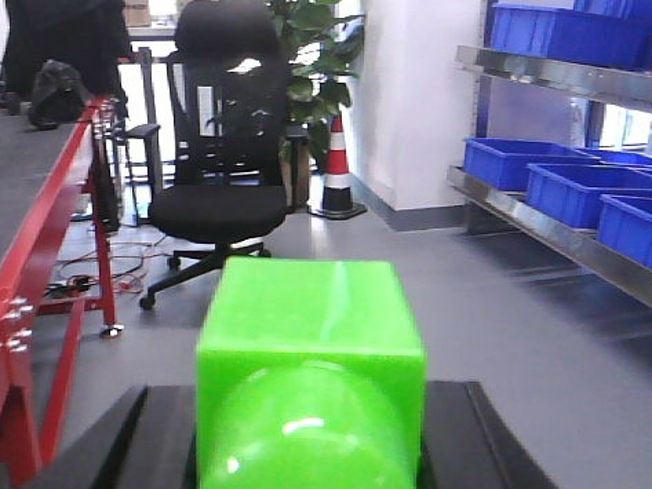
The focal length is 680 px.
Seen from the camera, which is farther off, the bright green block near (x=312, y=325) or the spot at (x=448, y=294)?
My answer is the spot at (x=448, y=294).
How far apart are the bright green block near (x=312, y=325) and the spot at (x=255, y=183) in real space, point to point? I need it in meters. Round it.
The distance is about 2.6 m.
I'd like the distance from the camera to the spot at (x=255, y=183). I need it in meters. Round it.
2.7 m, roughly.
